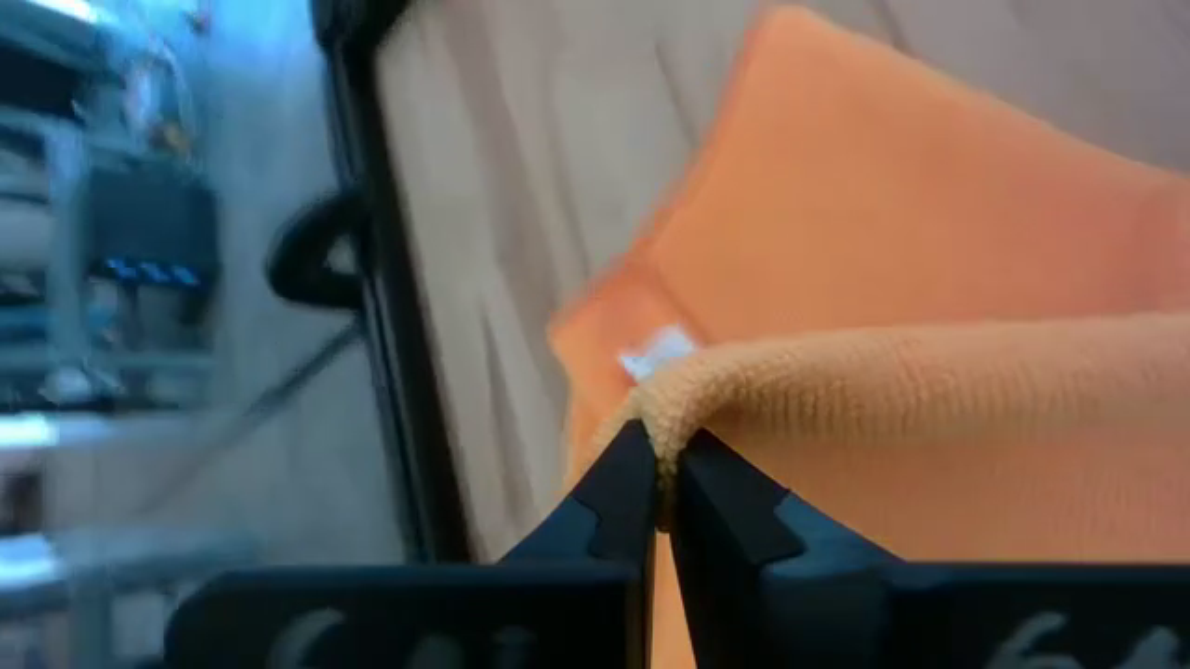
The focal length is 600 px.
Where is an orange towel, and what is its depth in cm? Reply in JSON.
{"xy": [885, 205], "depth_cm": 17.4}
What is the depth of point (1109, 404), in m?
0.13
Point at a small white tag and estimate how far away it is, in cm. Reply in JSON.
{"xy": [672, 337], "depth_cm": 21.0}
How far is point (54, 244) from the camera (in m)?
2.62
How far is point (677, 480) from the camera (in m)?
0.09
